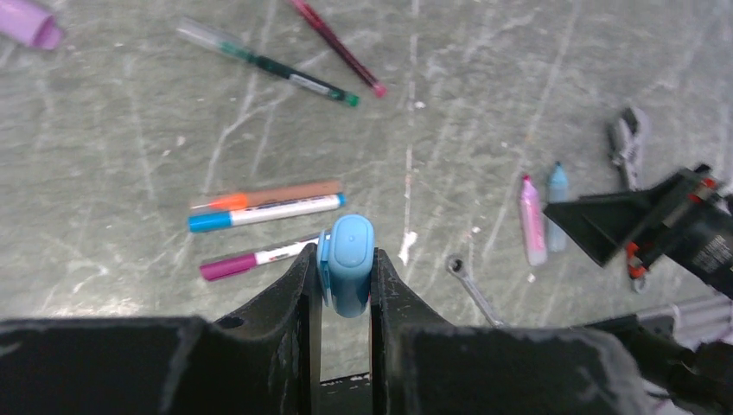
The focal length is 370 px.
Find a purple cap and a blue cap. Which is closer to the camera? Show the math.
Purple cap: at (28, 22), depth ≈ 21.4 cm
Blue cap: at (348, 277), depth ≈ 11.5 cm
Depths: 11.5 < 21.4
Closer: blue cap
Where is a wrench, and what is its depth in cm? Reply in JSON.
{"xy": [470, 285], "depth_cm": 39.4}
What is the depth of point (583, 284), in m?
0.474
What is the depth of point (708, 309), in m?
0.613
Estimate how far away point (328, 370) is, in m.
0.341
